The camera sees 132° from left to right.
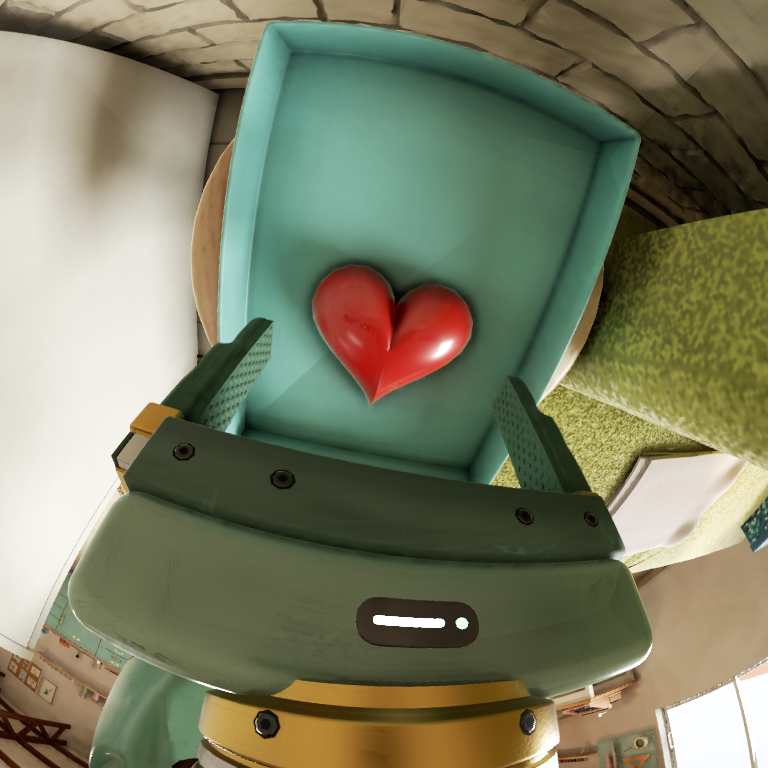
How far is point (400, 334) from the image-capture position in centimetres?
18.1

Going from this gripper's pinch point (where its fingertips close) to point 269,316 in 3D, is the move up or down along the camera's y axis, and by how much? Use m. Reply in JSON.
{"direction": "up", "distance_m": 0.036}

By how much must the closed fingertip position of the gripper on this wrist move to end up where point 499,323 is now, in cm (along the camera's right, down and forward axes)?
(7.3, -3.1, 5.4)

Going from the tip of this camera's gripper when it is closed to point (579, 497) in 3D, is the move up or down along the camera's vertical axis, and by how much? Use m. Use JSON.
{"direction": "down", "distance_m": 0.038}

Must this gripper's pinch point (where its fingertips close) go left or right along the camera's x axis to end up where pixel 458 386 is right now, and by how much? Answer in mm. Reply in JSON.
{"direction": "right", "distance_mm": 50}

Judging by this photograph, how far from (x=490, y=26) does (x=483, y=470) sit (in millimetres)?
394

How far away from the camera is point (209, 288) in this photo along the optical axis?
0.198m

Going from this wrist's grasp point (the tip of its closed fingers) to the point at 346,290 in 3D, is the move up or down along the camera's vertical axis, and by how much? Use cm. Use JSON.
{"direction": "up", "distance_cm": 4.3}

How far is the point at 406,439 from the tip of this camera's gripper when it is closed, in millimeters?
121

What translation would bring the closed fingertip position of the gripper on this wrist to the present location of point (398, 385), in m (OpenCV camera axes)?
(0.006, 0.009, 0.054)

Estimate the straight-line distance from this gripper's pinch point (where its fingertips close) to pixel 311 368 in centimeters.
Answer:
9.2

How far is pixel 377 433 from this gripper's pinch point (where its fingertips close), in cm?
11.5

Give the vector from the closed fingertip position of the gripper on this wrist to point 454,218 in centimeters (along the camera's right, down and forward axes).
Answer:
(3.8, -8.7, 2.0)

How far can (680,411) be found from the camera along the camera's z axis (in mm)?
135

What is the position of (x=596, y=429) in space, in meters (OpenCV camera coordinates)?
(0.266, 0.057, 0.355)

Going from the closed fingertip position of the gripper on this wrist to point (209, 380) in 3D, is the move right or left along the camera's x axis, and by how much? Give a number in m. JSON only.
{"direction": "left", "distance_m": 0.057}

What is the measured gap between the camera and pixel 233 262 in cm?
16.4

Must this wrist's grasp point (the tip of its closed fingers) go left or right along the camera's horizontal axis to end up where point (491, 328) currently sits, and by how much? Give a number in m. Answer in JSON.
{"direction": "right", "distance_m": 0.068}

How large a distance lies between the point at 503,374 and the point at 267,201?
0.634 ft

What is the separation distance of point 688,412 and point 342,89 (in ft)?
0.858
